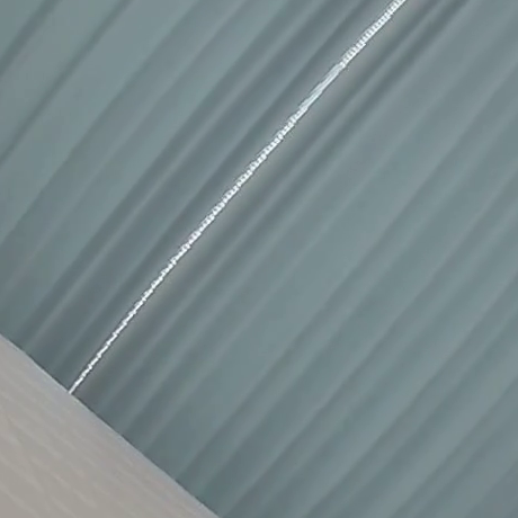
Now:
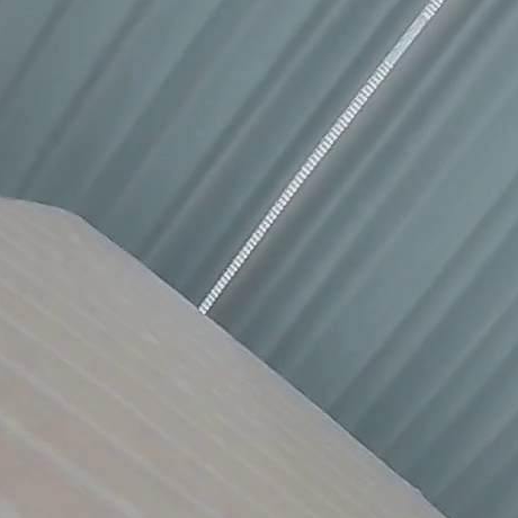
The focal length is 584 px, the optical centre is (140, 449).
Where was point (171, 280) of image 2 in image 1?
[52, 357]
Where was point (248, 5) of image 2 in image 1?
[128, 118]
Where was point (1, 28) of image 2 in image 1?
out of view
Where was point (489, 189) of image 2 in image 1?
[325, 287]
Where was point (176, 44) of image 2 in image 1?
[64, 150]
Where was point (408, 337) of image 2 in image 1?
[252, 410]
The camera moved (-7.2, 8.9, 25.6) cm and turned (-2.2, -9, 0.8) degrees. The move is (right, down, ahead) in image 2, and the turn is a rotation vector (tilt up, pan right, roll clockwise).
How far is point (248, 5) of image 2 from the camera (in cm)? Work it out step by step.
Same point in image 1: (128, 118)
Lens distortion: too large to triangulate
Estimated depth ≈ 115.8 cm
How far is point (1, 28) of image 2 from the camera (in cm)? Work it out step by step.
Same point in image 1: out of view, so can't triangulate
Estimated depth ≈ 130.7 cm
